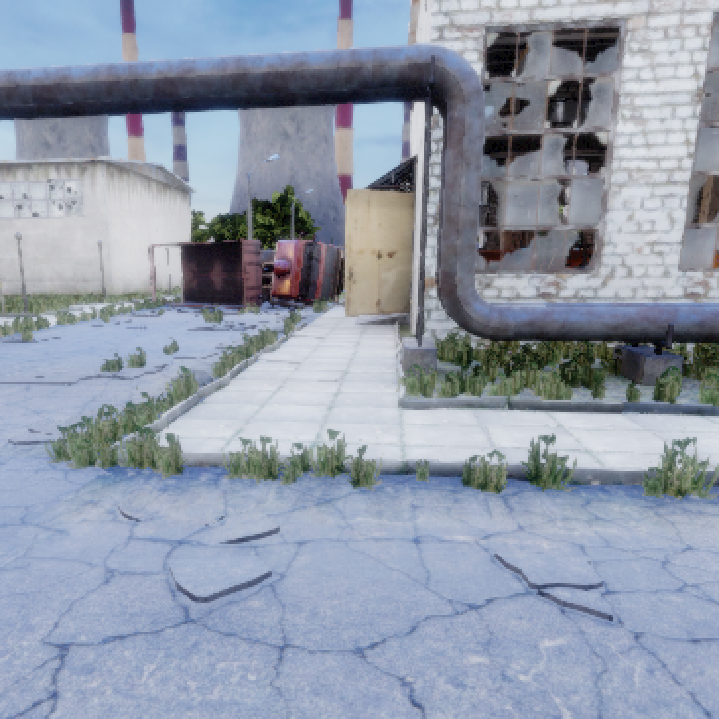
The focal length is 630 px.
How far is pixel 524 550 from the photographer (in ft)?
14.9

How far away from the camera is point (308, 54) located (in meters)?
10.7

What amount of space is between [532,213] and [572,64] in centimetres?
658

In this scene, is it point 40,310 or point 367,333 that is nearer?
point 367,333

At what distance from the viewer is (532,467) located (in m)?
5.96

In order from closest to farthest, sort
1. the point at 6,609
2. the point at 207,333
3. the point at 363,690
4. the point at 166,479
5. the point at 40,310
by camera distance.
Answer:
the point at 363,690 → the point at 6,609 → the point at 166,479 → the point at 207,333 → the point at 40,310

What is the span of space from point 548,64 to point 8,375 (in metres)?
28.9

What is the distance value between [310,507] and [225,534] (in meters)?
0.90

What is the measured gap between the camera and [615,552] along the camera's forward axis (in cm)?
459

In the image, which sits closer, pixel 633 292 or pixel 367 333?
pixel 633 292

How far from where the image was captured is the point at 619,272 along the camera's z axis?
1531 cm

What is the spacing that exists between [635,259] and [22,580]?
1459 centimetres

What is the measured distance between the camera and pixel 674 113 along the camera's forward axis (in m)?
14.8

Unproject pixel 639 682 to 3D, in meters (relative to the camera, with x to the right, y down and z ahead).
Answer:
(1.36, 1.60, 3.10)

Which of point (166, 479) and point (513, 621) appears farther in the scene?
point (166, 479)

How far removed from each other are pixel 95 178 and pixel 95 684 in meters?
38.4

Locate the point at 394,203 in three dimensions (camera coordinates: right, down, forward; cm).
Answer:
(101, -485, 2117)

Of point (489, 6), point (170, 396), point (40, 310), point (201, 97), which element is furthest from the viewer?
point (40, 310)

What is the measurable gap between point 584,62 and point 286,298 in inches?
678

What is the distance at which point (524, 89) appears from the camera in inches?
1271

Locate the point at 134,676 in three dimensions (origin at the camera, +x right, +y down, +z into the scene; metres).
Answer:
(-1.12, 1.59, 2.89)

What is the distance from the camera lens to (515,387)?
10.2m

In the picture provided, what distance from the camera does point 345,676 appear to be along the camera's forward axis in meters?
3.00
